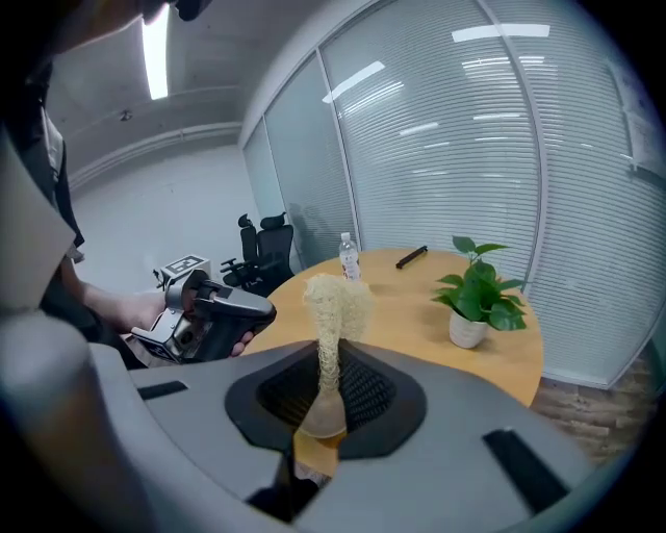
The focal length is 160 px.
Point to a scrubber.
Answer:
[335, 299]

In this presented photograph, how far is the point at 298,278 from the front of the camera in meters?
0.825

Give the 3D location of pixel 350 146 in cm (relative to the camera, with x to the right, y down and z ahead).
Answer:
(12.0, -85.3, 97.6)

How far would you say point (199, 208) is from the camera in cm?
200.0

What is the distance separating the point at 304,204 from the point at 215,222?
67.29 inches

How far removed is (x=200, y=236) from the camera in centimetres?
208.0

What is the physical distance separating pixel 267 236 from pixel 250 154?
5.492 feet

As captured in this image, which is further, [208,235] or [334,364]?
[208,235]

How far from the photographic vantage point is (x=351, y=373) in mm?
85

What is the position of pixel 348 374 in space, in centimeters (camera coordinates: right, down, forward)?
(0.9, 7.0, 8.8)

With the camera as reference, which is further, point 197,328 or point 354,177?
point 354,177

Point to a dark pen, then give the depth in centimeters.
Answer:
[411,254], 74.0 centimeters

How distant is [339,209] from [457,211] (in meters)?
0.917

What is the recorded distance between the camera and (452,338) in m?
0.295

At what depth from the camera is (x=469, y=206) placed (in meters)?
0.603

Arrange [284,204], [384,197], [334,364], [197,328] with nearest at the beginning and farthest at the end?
[334,364] < [197,328] < [384,197] < [284,204]

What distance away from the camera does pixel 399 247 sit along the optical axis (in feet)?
3.348

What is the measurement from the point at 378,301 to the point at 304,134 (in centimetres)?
159.2

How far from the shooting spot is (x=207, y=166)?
1.933 meters
